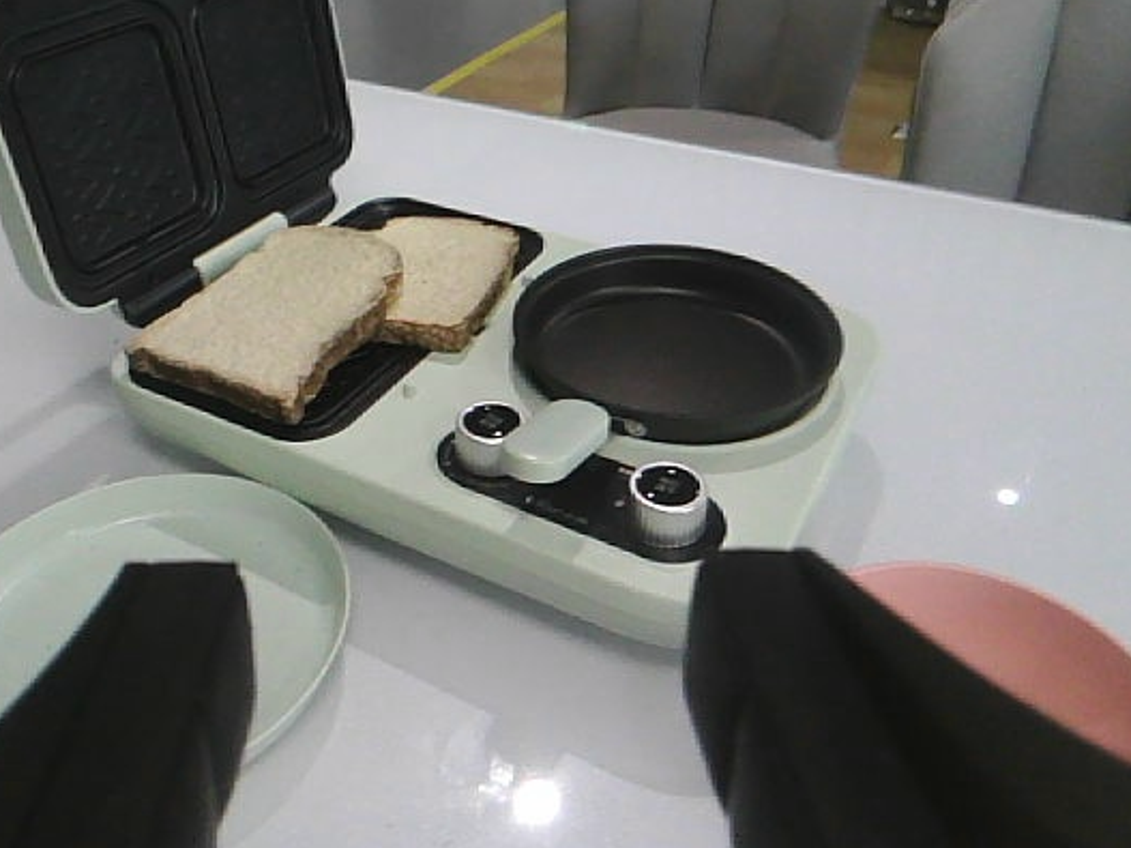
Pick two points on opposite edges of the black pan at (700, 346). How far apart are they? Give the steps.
True size: about 15.9 cm
Edge pixels: (515, 330), (840, 357)
Size in pixels = sqrt((840 - 515)^2 + (357 - 330)^2) = 326 px
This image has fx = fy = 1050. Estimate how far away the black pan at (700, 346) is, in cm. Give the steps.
Distance = focal length * true size / size in pixels = 1050 * 15.9 / 326 = 51.2 cm
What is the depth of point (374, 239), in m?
0.596
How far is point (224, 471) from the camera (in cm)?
57.1
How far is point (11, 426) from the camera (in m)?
0.612
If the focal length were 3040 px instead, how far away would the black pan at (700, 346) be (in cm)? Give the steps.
Distance = focal length * true size / size in pixels = 3040 * 15.9 / 326 = 148.3 cm
